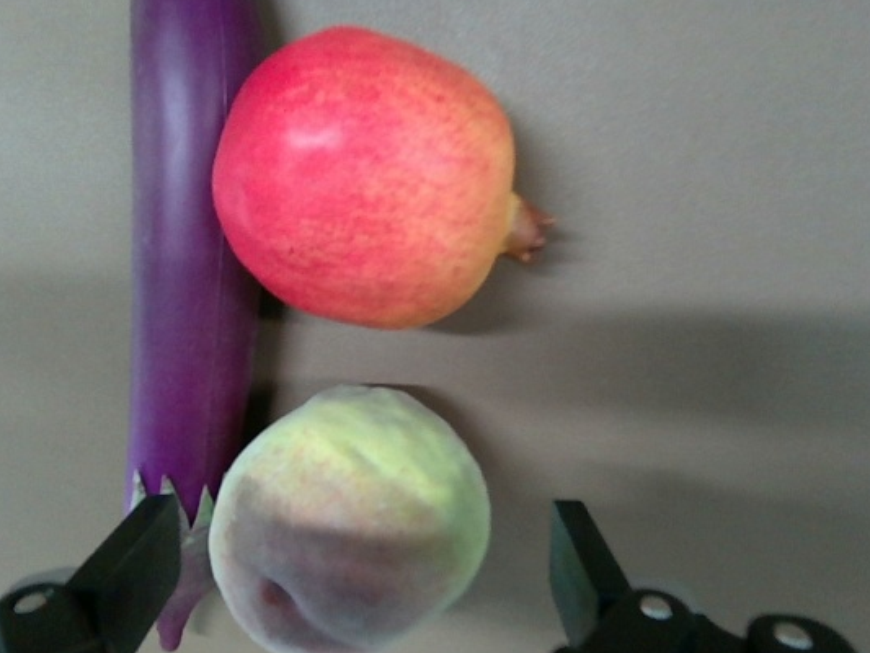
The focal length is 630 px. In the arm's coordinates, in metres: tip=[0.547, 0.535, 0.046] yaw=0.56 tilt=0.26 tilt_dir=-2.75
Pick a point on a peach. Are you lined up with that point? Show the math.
Peach: at (351, 523)
Where the gripper would land: (370, 511)
Error right in the picture ≈ -0.001 m
Error up in the picture ≈ 0.002 m
Picture right, in the arm's axes = (cos(yaw), sin(yaw)) = (cos(0.56), sin(0.56)) = (0.847, 0.531)
Picture up, in the arm's axes = (-sin(yaw), cos(yaw)) = (-0.531, 0.847)
Move = error right × picture right + error up × picture up = -0.001 × (0.847, 0.531) + 0.002 × (-0.531, 0.847) = (-0.002, 0.001) m
Goal = tip + move = (0.547, 0.535) + (-0.002, 0.001) = (0.545, 0.536) m
Length of the move = √((-0.002)² + 0.001²) = 0.002 m
Lined up (within 0.02 m)? 0.002 < 0.02, so yes
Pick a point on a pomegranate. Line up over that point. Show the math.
Pomegranate: at (369, 206)
Where the gripper would land: (370, 511)
Error right in the picture ≈ 0.008 m
Error up in the picture ≈ 0.077 m
Picture right, in the arm's axes = (cos(yaw), sin(yaw)) = (cos(0.56), sin(0.56)) = (0.847, 0.531)
Picture up, in the arm's axes = (-sin(yaw), cos(yaw)) = (-0.531, 0.847)
Move = error right × picture right + error up × picture up = 0.008 × (0.847, 0.531) + 0.077 × (-0.531, 0.847) = (-0.034, 0.069) m
Goal = tip + move = (0.547, 0.535) + (-0.034, 0.069) = (0.513, 0.604) m
Length of the move = √((-0.034)² + 0.069²) = 0.077 m
Already lined up (within 0.02 m)? 0.077 ≥ 0.02, so no
